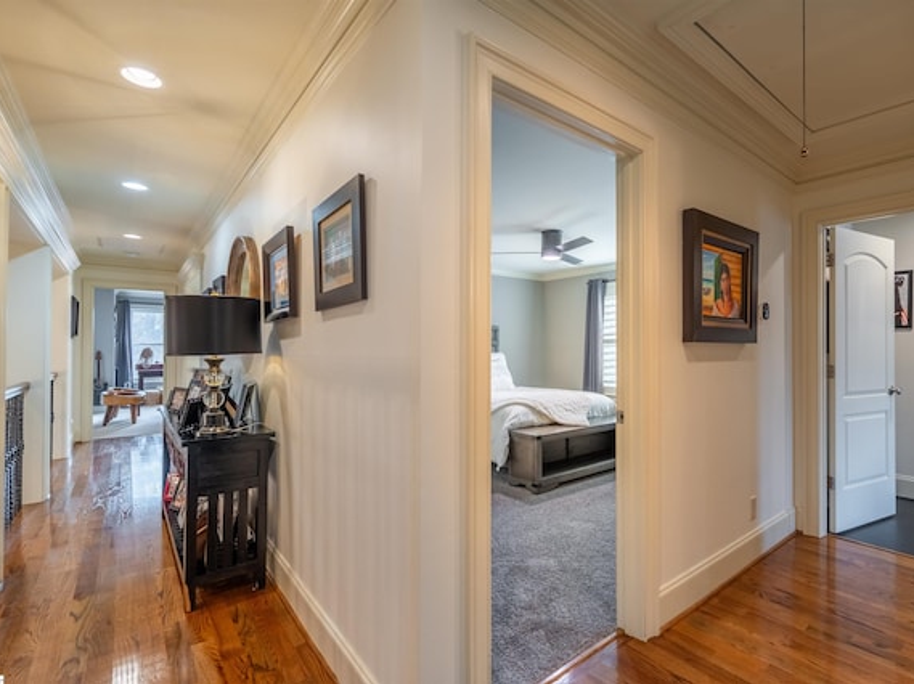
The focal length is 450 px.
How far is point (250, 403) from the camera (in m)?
2.691
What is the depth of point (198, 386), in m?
3.313
